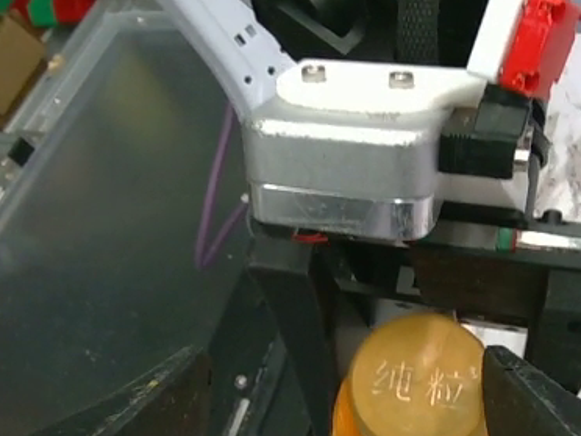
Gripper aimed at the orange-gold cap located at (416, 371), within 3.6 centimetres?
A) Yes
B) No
A) Yes
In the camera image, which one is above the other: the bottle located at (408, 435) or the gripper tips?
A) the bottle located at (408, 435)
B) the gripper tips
B) the gripper tips
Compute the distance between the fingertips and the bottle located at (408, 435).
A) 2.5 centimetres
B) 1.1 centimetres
A) 2.5 centimetres
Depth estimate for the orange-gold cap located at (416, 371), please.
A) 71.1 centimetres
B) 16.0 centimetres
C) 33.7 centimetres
B) 16.0 centimetres
